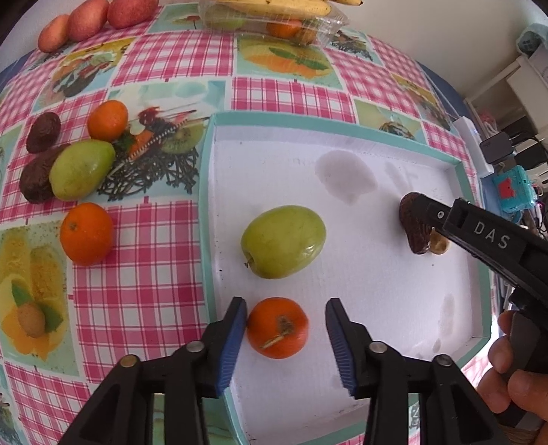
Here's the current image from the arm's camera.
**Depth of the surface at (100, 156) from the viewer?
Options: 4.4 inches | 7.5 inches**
4.4 inches

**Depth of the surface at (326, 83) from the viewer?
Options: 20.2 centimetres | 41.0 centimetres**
20.2 centimetres

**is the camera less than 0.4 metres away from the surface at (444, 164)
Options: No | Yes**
Yes

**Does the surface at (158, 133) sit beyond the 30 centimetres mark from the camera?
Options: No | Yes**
No

